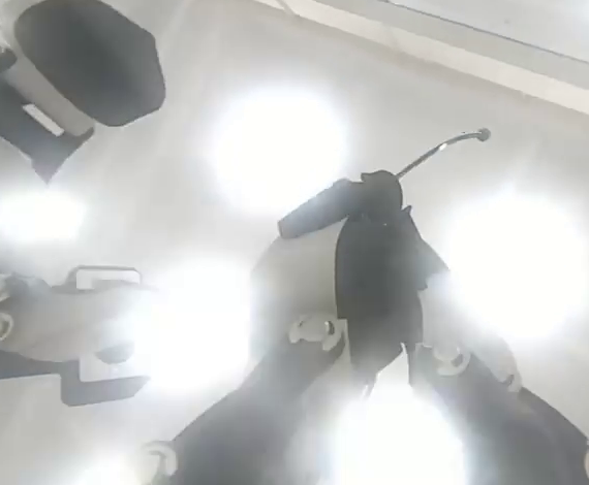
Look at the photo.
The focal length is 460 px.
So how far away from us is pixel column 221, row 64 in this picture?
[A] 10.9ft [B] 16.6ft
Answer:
[B]
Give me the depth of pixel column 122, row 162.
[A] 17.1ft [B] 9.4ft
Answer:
[A]
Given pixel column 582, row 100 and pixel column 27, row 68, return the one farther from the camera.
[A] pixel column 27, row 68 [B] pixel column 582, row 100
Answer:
[B]
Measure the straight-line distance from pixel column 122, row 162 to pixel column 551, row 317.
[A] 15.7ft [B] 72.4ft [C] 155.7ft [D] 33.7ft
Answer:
[A]
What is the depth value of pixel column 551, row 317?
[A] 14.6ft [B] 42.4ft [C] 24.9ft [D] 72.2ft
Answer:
[A]
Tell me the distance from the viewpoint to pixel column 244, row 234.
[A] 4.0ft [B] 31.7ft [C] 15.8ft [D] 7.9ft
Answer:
[C]
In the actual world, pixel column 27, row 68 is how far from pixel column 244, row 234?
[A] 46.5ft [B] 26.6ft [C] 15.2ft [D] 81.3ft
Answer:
[C]
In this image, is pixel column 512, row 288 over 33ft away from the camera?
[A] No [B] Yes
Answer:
[A]
